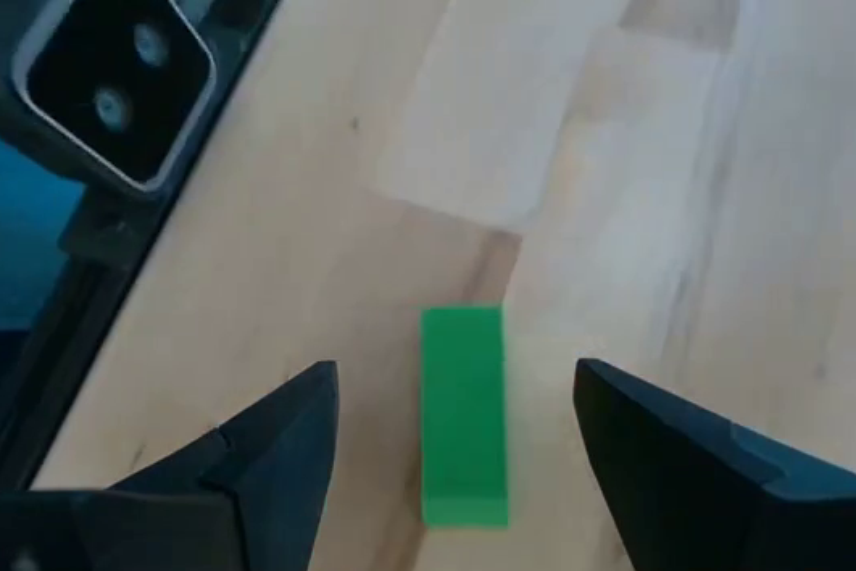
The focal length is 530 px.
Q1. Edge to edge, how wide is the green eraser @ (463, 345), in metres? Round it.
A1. 0.02 metres.

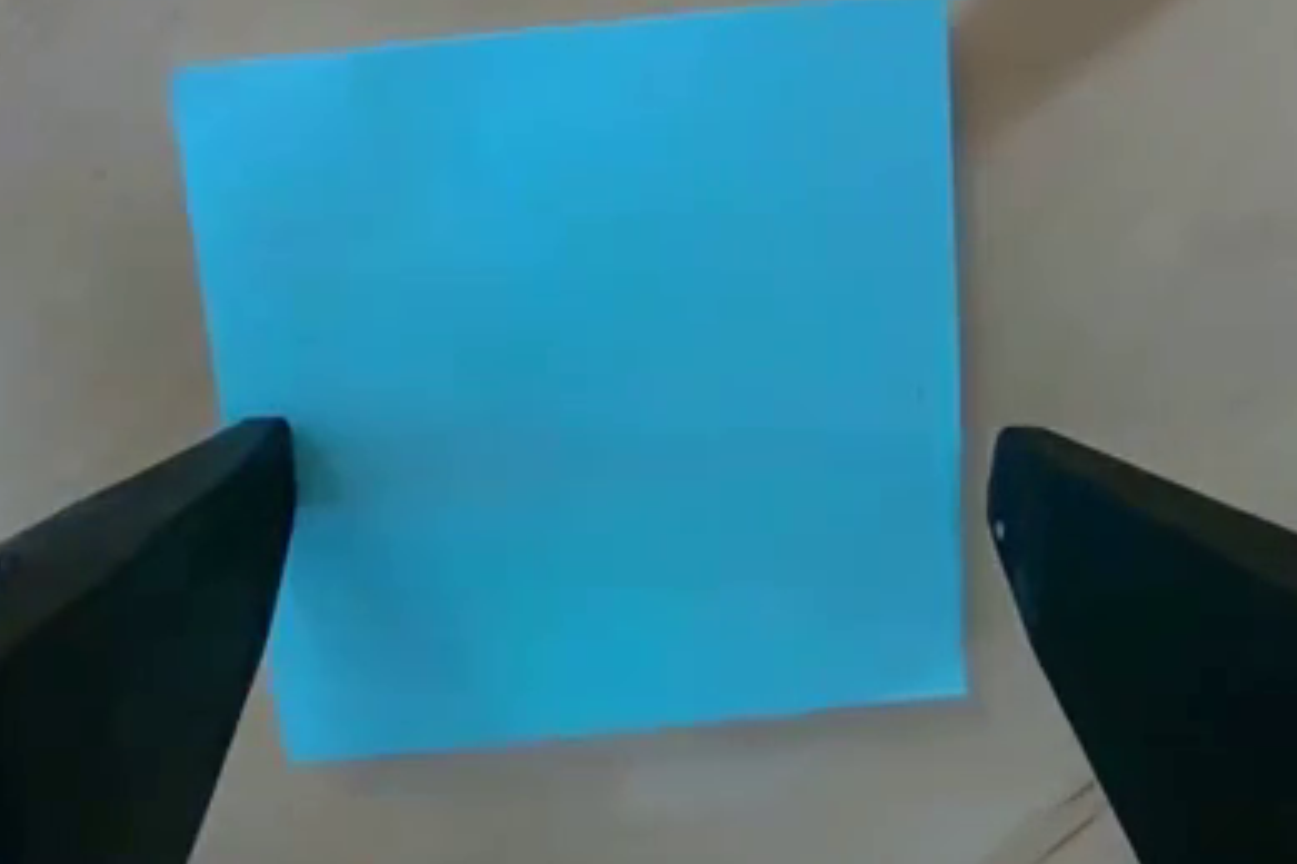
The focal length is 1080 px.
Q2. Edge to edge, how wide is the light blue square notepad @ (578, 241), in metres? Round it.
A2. 0.08 metres.

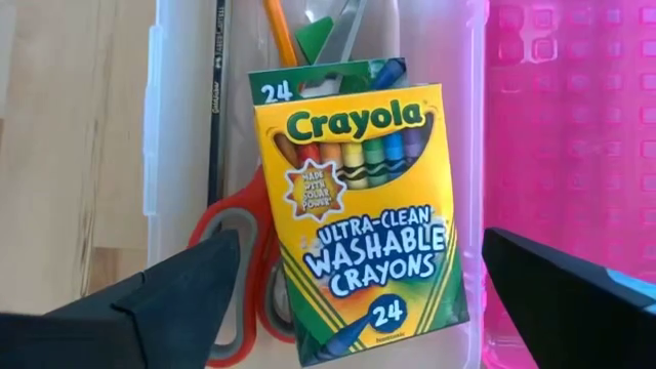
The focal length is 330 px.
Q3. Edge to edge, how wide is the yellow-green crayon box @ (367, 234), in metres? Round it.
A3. 0.07 metres.

